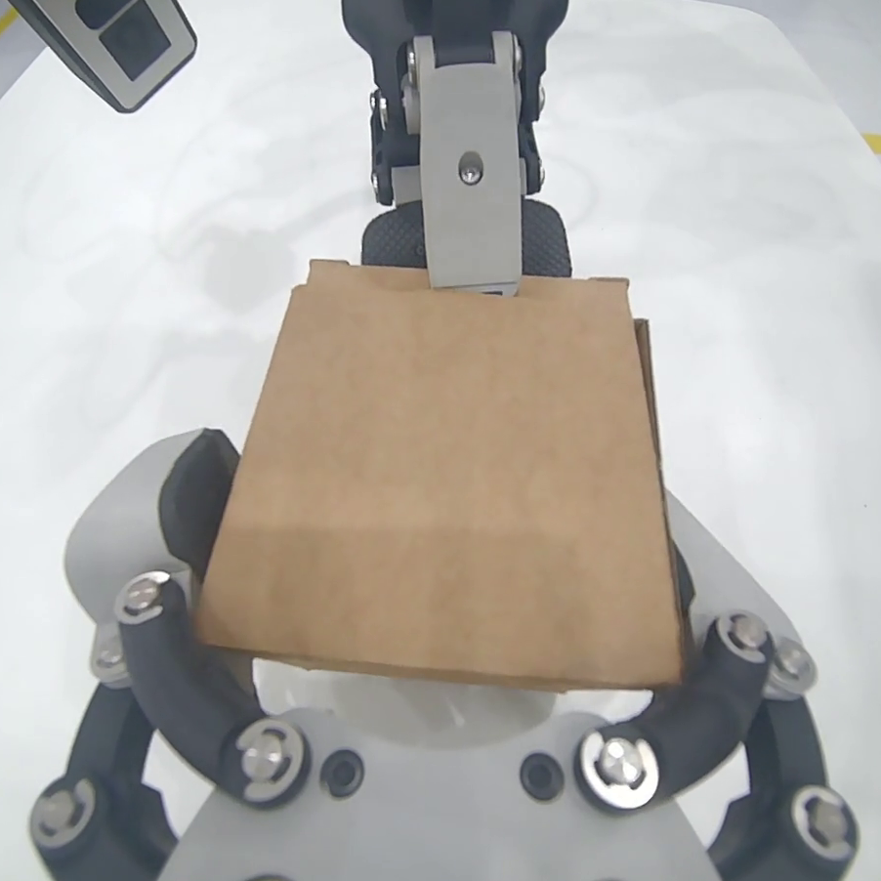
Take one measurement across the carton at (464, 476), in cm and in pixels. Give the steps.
Real size ≈ 8.2 cm
Edges: (239, 463), (663, 489)
Size in pixels = sqrt((663 - 239)^2 + (489 - 463)^2) = 425 px
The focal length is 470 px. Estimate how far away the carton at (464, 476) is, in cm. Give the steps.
Distance = focal length * real size / size in pixels = 470 * 8.2 / 425 = 9.1 cm
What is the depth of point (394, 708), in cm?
14.2
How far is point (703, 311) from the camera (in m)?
0.220
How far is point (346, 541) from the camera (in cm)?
8.2
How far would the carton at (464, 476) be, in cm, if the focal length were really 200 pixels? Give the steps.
Distance = focal length * real size / size in pixels = 200 * 8.2 / 425 = 3.9 cm
